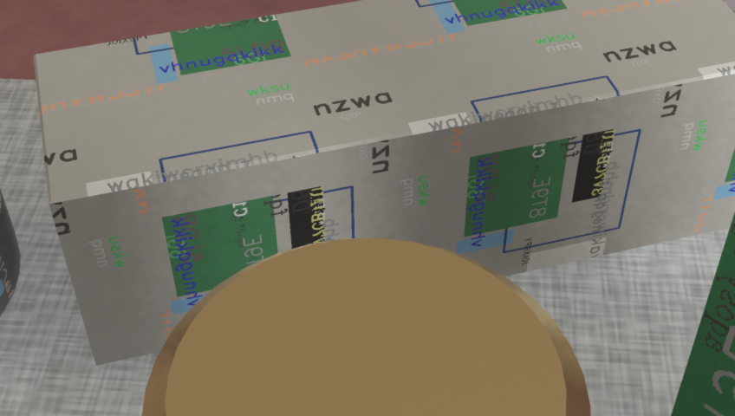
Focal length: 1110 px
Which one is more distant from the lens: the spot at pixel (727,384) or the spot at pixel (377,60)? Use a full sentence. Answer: Comparing the spot at pixel (727,384) with the spot at pixel (377,60), the object at greater depth is the spot at pixel (377,60).
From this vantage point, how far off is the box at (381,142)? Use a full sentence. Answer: The box at (381,142) is at a depth of 29.1cm.
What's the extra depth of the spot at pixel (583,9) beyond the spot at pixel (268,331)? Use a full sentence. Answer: The spot at pixel (583,9) sits deeper in the scene than the spot at pixel (268,331), by 16.1cm.
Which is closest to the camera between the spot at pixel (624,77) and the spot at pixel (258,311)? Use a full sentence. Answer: Checking the spot at pixel (624,77) against the spot at pixel (258,311), the one with less depth is the spot at pixel (258,311).
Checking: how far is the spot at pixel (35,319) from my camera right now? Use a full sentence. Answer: In camera coordinates, the spot at pixel (35,319) has a depth of 33.3cm.
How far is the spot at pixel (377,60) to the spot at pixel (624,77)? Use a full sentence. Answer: Measured in 3D, the distance from the spot at pixel (377,60) to the spot at pixel (624,77) is 6.8cm.
